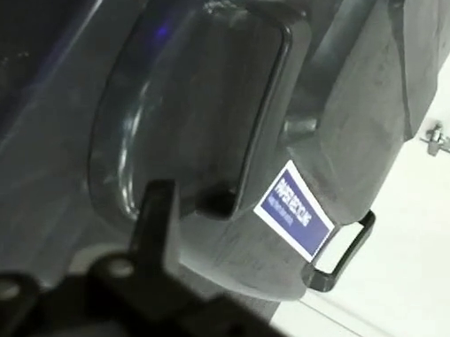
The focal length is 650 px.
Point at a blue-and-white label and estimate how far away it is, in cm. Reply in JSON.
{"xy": [288, 210], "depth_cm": 39.2}
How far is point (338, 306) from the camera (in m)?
2.727
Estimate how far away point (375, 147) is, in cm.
44.5
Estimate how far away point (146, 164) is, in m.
0.266
